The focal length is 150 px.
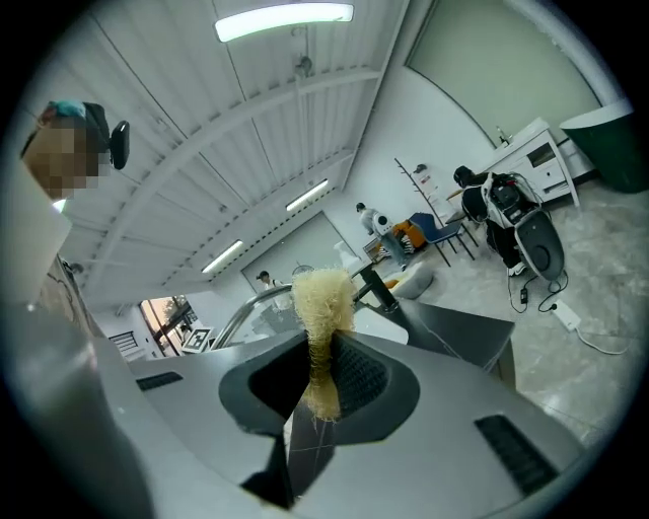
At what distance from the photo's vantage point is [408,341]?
32.2 cm

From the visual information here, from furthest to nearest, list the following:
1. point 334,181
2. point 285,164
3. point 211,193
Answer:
1. point 334,181
2. point 285,164
3. point 211,193

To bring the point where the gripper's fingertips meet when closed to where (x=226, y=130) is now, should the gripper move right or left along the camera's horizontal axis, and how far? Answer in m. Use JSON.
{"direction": "left", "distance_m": 1.016}

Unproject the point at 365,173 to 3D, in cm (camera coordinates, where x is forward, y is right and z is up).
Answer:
(359.5, 108.3, 210.0)

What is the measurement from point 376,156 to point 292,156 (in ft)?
5.974

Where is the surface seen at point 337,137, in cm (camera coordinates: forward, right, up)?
(270.5, 28.5, 244.7)

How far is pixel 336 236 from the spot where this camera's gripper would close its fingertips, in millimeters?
4624

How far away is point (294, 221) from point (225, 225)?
2.115 m

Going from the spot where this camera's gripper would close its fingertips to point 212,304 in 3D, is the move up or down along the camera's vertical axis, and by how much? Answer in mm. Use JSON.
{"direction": "down", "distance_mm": 1539}

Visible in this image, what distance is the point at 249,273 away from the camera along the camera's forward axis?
4.435 meters

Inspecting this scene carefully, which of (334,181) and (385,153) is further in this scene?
(334,181)

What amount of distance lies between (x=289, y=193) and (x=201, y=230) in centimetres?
198.6

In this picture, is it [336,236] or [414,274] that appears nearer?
[414,274]

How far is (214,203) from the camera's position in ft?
7.213

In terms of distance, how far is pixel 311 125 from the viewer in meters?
2.066

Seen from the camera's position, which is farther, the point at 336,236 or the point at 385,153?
the point at 336,236

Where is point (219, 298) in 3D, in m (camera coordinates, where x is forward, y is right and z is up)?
(4.235, -3.302, -1.374)

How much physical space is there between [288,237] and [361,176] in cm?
273.7

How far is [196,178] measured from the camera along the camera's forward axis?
156.8 cm

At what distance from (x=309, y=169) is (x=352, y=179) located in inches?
63.26

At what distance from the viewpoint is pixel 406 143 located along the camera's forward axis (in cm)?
214.2

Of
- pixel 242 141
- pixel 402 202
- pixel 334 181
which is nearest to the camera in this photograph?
pixel 242 141

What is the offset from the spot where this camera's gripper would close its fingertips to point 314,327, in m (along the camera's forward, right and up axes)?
(-0.010, 0.001, 0.004)

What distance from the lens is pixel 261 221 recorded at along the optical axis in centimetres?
376.2

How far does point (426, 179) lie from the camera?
2.186m

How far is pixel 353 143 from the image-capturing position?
10.046ft

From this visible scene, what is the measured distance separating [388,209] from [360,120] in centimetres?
219.0
